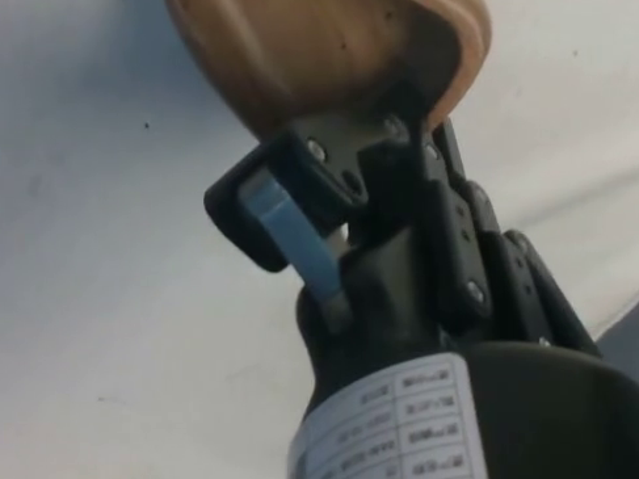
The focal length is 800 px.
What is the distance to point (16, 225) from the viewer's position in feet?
0.992

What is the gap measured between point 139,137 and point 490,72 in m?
0.145

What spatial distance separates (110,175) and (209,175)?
0.129ft

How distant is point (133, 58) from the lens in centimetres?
26.5

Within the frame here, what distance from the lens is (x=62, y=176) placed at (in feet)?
0.960

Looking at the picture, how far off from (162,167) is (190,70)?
0.046m

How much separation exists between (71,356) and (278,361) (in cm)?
12.1

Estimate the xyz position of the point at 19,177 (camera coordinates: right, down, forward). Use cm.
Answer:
(-10.9, -2.2, 28.6)

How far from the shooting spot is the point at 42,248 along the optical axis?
317 mm

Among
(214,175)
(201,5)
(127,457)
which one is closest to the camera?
(201,5)

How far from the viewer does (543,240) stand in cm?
45.2

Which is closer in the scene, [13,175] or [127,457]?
[13,175]

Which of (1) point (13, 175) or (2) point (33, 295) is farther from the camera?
(2) point (33, 295)

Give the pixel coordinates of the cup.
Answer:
(319, 22)

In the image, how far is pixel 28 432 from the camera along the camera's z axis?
414 mm

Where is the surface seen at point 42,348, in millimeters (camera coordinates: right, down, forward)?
(-128, 50, 366)

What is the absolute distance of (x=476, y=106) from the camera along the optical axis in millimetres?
345

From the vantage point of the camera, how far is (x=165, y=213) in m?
0.326
